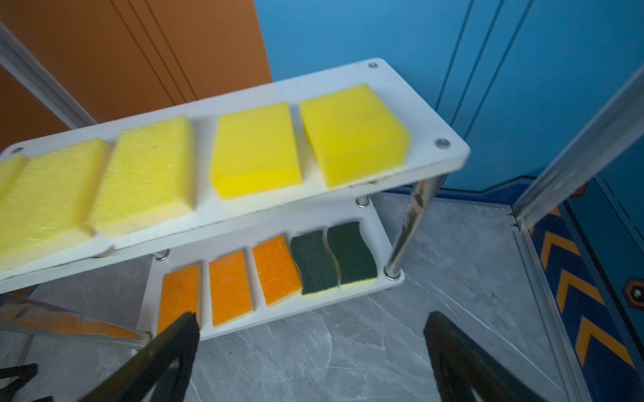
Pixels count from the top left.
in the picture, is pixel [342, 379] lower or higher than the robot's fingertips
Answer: Lower.
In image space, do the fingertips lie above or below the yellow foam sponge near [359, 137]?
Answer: Below.
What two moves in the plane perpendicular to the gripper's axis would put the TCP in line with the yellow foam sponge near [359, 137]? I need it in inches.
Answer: 1.2 in right and 1.9 in up.
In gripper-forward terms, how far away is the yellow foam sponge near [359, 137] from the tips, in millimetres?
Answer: 111 mm.
